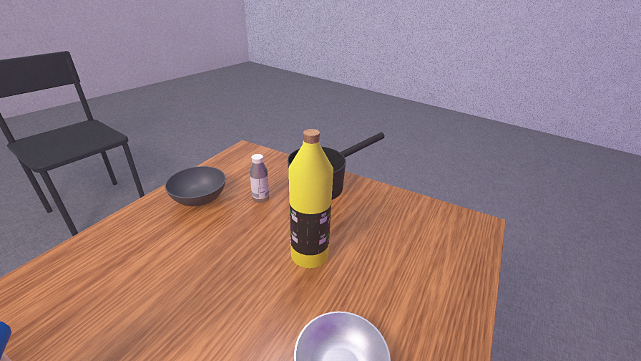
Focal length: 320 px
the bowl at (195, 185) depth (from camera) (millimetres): 964
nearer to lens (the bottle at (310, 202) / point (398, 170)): bottle at (310, 202)
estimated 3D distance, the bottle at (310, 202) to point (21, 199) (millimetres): 2325
